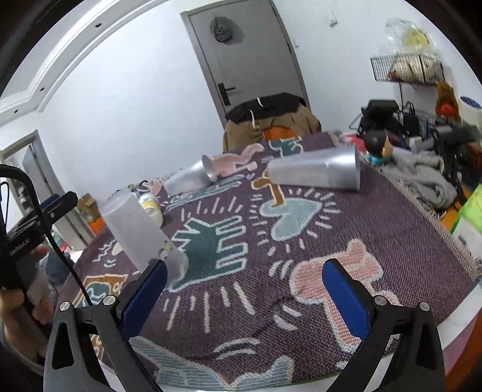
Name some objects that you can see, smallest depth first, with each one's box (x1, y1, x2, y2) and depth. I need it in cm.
1. patterned tablecloth: [76, 133, 476, 390]; 19.1 cm
2. frosted plastic cup: [99, 189, 189, 285]; 22.0 cm
3. silver metallic cup: [267, 146, 360, 191]; 27.7 cm
4. cartoon figurine: [363, 131, 393, 166]; 29.6 cm
5. white plastic bottle: [139, 193, 163, 228]; 41.1 cm
6. silver metallic cup: [164, 155, 217, 196]; 47.8 cm
7. brown jacket: [223, 104, 321, 153]; 93.6 cm
8. cardboard box: [77, 193, 101, 223]; 190.9 cm

